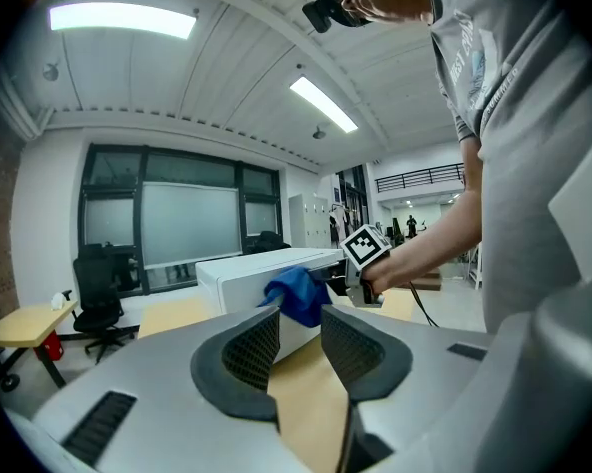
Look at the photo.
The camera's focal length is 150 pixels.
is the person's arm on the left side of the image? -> No, the arm comes in from the right side.
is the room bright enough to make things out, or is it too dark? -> It's bright enough, and the room is clearly visible.
Determine whether the point near x=241, y=277 is positioned at a distance of less than 0.6 ft from the camera. (Y/N) -> N.
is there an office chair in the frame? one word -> Yes
Which has the lower depth value, point x=308, y=228 or point x=184, y=217? -> point x=184, y=217
Compute the depth of the cloth near x=297, y=293 in camera coordinates. [feet] Number only. -> 1.0
